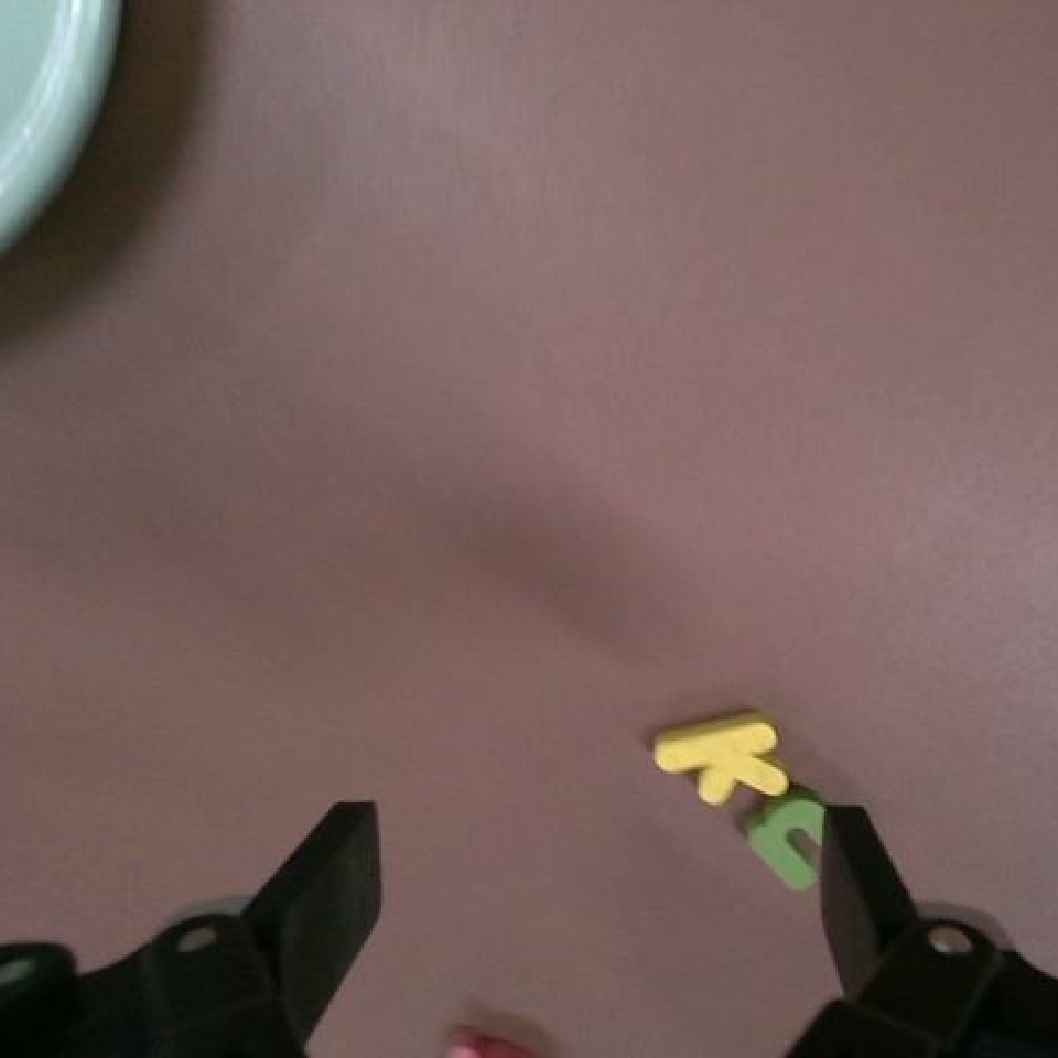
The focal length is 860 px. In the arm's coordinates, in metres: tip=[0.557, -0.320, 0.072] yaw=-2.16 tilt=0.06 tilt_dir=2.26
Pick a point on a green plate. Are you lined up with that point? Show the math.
Green plate: pixel (25, 65)
Going straight down, the gripper lands at: (621, 717)
Offset right in the image: about -0.141 m
Offset up in the image: about 0.174 m
Image right, in the arm's axes = (cos(yaw), sin(yaw)) = (cos(-2.16), sin(-2.16)) = (-0.556, -0.831)
Image up, in the arm's axes = (-sin(yaw), cos(yaw)) = (0.831, -0.556)
Move = offset right * image right + offset up * image up = -0.141 * (-0.556, -0.831) + 0.174 * (0.831, -0.556) = (0.223, 0.020) m
Target = tip + move = (0.557, -0.320) + (0.223, 0.020) = (0.780, -0.300) m
Length of the move = sqrt(0.223^2 + 0.020^2) = 0.224 m
Lined up (within 0.02 m)? 0.224 >= 0.02, so no
